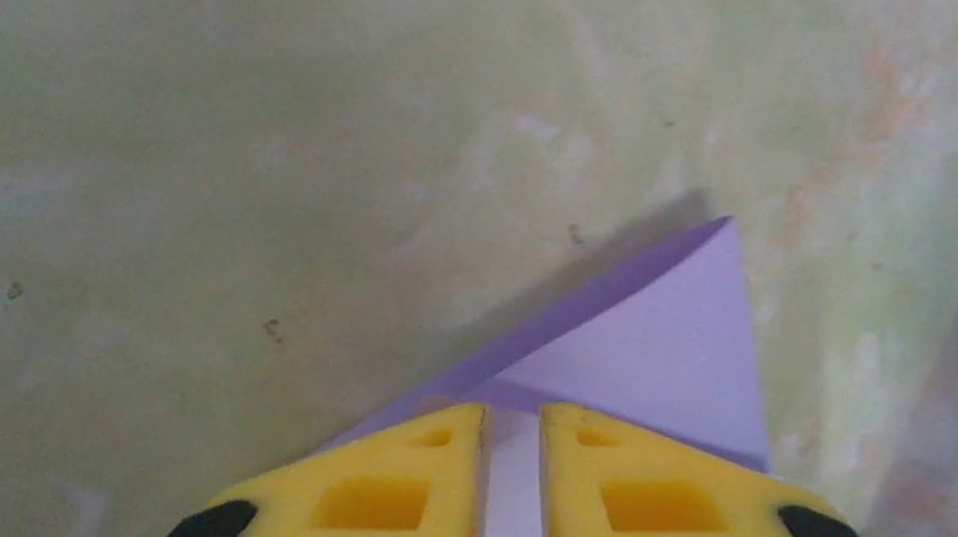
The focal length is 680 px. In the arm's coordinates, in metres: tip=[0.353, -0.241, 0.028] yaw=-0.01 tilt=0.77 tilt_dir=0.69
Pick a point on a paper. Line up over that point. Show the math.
Paper: pixel (679, 340)
Going straight down, the gripper lands at: (463, 369)
Error right in the image: about 0.047 m
Error up in the image: about -0.003 m
Image right, in the arm's axes = (cos(yaw), sin(yaw)) = (cos(-0.01), sin(-0.01)) = (1.000, -0.010)
Image up, in the arm's axes = (-sin(yaw), cos(yaw)) = (0.010, 1.000)
Move = error right * image right + error up * image up = 0.047 * (1.000, -0.010) + (-0.003) * (0.010, 1.000) = (0.047, -0.003) m
Goal = tip + move = (0.353, -0.241) + (0.047, -0.003) = (0.400, -0.244) m
Distance to move = sqrt(0.047^2 + (-0.003)^2) = 0.047 m
Already lined up (within 0.02 m)? 0.047 >= 0.02, so no
